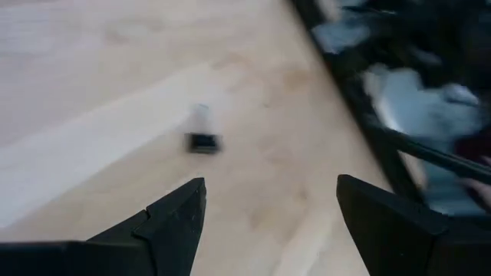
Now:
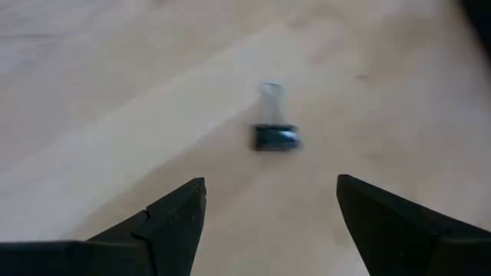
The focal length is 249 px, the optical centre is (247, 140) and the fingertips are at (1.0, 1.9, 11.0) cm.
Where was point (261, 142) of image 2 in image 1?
[196, 145]
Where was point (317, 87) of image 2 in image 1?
[234, 109]
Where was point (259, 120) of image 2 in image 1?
[192, 130]
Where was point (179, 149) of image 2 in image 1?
[130, 148]
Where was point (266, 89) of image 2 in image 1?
[197, 108]
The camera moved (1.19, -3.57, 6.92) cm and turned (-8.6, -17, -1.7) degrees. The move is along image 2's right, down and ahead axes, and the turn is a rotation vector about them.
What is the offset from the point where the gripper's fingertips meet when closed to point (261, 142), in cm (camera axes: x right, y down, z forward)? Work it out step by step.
Same point in image 1: (196, 145)
Lens distortion: small
With the camera's turn undone = (196, 145) rotated by (8.6, 17, 1.7) degrees = (271, 107)
Disparity in y = 107 - 142 = -35 px
Pixels from centre = 107 - 140 = -33 px
Depth = (focal length * move down - pixels from centre * move ahead) / disparity = (249 * (-3.57) - (-33) * 6.92) / (-35) = (-888.93 - (-228.36)) / (-35) = -660.57 / (-35) = 18.9 cm
Right of the camera = (x - centre x) * depth / focal length = (261 - 247) * 18.9 / 249 = 1.1 cm
Down from the camera = (y - centre y) * depth / focal length = (142 - 140) * 18.9 / 249 = 0.2 cm
Offset = (right, down, depth) - fingertips = (1.1, 0.2, 18.9) - (1.0, 1.9, 11.0) = (0.1, -1.7, 7.9) cm
Between the fingers? no
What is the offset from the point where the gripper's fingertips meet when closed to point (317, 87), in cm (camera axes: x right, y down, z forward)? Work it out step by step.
Same point in image 1: (234, 109)
Lens distortion: small
With the camera's turn undone = (234, 109) rotated by (8.6, 17, 1.7) degrees = (312, 69)
Disparity in y = 69 - 87 = -18 px
Pixels from centre = 69 - 140 = -71 px
Depth = (focal length * move down - pixels from centre * move ahead) / disparity = (249 * (-3.57) - (-71) * 6.92) / (-18) = (-888.93 - (-491.32)) / (-18) = -397.61 / (-18) = 22.1 cm
Right of the camera = (x - centre x) * depth / focal length = (317 - 247) * 22.1 / 249 = 6.2 cm
Down from the camera = (y - centre y) * depth / focal length = (87 - 140) * 22.1 / 249 = -4.7 cm
Offset = (right, down, depth) - fingertips = (6.2, -4.7, 22.1) - (1.0, 1.9, 11.0) = (5.2, -6.6, 11.1) cm
Between the fingers? no
